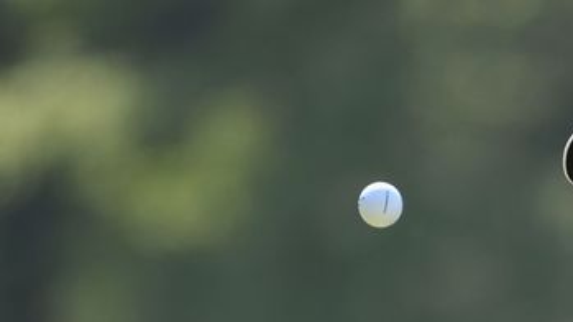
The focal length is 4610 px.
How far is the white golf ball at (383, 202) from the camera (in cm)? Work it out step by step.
Edges: (380, 181), (380, 228)
Real size ≈ 10.1 cm
Apparent size = 228 - 181 = 47 px
Distance = focal length * real size / apparent size = 4610 * 10.1 / 47 = 990.7 cm
